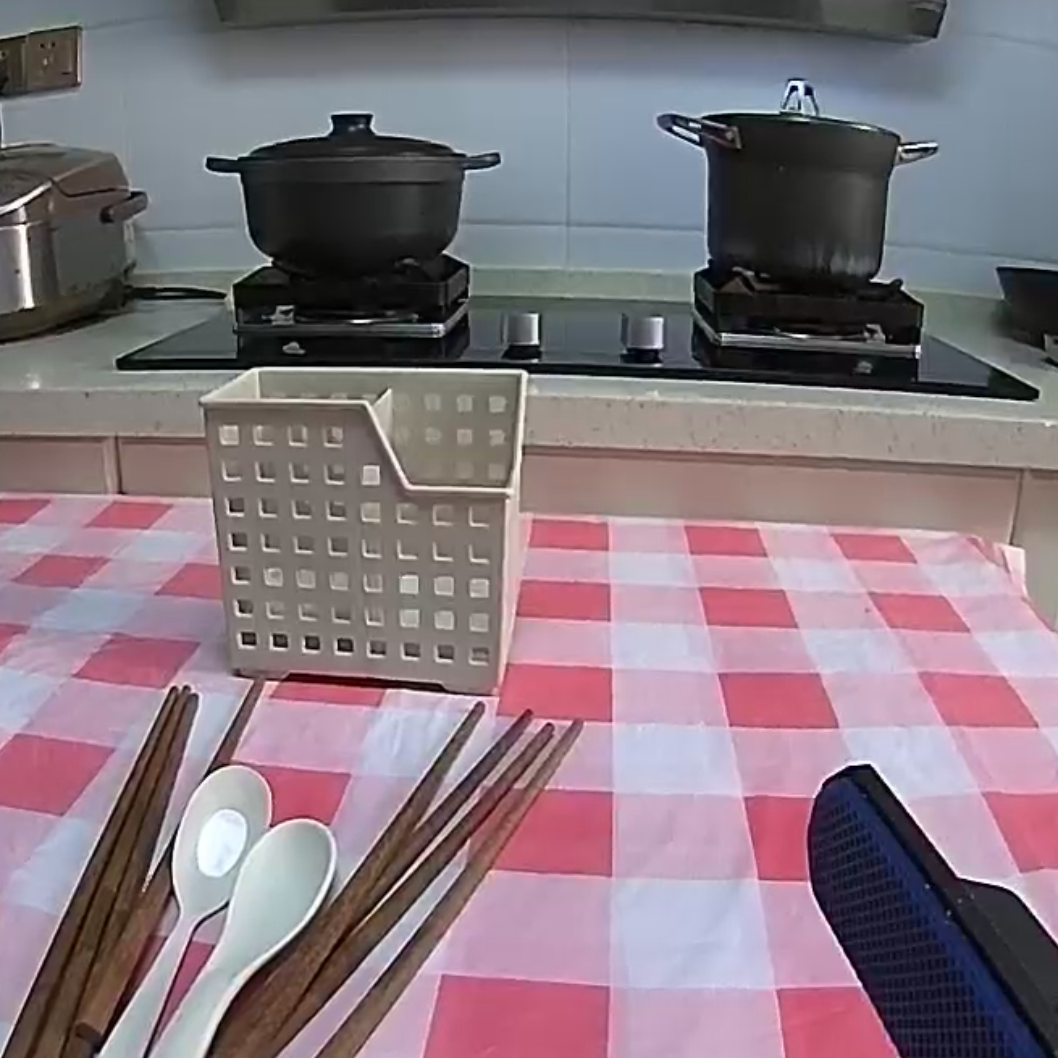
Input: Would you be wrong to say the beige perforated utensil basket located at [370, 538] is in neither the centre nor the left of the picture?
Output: Yes.
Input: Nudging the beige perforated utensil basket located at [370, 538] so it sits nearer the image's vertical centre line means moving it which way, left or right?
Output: Right.
